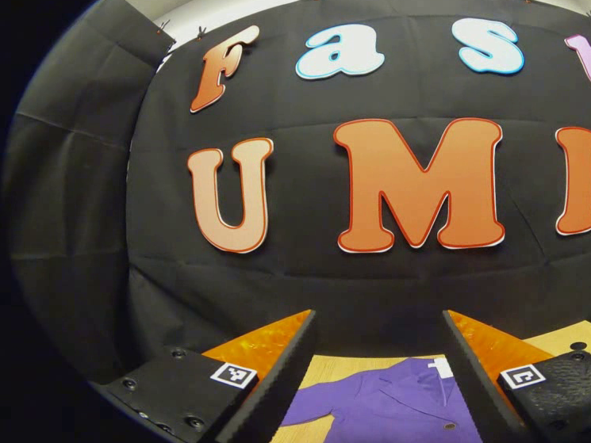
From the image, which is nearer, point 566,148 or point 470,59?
point 566,148

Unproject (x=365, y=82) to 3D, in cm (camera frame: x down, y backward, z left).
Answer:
(-39.2, -52.7, -14.9)

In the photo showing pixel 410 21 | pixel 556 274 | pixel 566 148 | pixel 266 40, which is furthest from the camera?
pixel 266 40

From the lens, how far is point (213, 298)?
792mm

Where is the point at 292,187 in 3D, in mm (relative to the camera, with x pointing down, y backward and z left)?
(-94, -624, 10)

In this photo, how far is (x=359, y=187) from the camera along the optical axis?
1.788ft

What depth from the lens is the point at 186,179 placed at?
78.6 centimetres

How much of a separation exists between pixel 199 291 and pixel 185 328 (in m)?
0.245

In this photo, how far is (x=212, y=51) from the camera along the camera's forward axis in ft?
2.456

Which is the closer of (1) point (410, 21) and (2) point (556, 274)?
(2) point (556, 274)

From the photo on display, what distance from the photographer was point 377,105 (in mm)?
518

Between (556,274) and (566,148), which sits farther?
(556,274)

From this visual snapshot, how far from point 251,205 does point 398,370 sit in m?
0.644

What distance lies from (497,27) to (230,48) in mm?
904

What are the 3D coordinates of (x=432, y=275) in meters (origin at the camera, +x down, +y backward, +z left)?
(0.151, -0.516, -0.310)

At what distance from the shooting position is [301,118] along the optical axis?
0.602 metres

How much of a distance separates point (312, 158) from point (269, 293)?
1.430 ft

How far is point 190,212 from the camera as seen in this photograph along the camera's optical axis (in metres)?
0.787

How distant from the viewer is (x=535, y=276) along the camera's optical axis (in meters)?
0.406

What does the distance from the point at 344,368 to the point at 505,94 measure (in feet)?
3.151

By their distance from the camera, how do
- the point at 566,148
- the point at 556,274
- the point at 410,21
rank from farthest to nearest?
1. the point at 410,21
2. the point at 556,274
3. the point at 566,148

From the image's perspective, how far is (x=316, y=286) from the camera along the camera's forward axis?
2.107 ft

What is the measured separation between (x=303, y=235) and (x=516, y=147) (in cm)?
57.0
